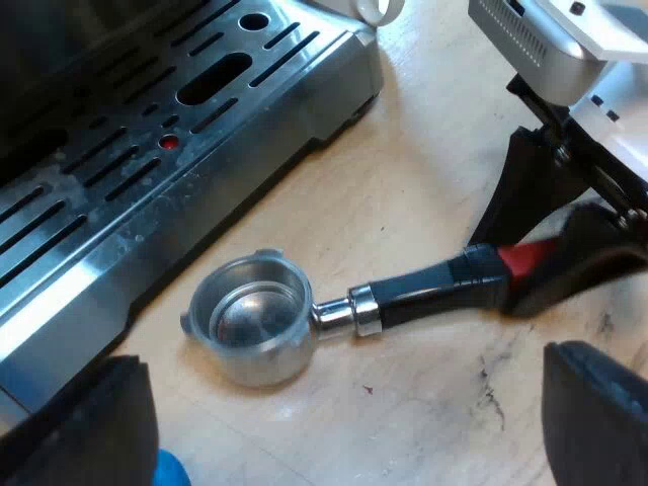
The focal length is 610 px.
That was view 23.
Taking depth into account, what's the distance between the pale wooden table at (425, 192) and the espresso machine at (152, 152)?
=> About 167 millimetres.
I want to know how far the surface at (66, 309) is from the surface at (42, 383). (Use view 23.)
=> About 36 millimetres.
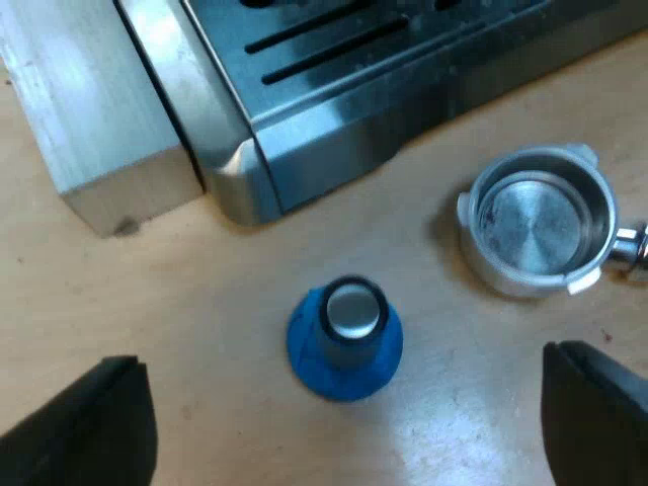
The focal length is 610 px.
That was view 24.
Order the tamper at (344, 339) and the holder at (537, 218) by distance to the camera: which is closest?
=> The tamper.
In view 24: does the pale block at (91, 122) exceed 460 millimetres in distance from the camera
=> No.
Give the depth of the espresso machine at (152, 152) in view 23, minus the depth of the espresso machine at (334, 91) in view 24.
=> 80 millimetres.
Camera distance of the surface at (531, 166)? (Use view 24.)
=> About 266 millimetres.
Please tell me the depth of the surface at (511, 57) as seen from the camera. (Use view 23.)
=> About 282 millimetres.
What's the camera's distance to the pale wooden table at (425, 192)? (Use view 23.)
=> About 388 millimetres.
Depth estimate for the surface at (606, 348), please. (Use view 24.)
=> About 278 millimetres.
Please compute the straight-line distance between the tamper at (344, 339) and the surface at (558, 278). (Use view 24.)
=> About 95 millimetres.
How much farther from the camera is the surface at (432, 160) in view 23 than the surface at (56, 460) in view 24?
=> 323 millimetres.
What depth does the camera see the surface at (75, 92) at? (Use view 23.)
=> About 352 millimetres.
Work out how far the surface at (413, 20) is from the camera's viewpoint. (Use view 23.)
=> About 498 millimetres.
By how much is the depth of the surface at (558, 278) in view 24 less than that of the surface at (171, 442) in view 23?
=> 48 millimetres.
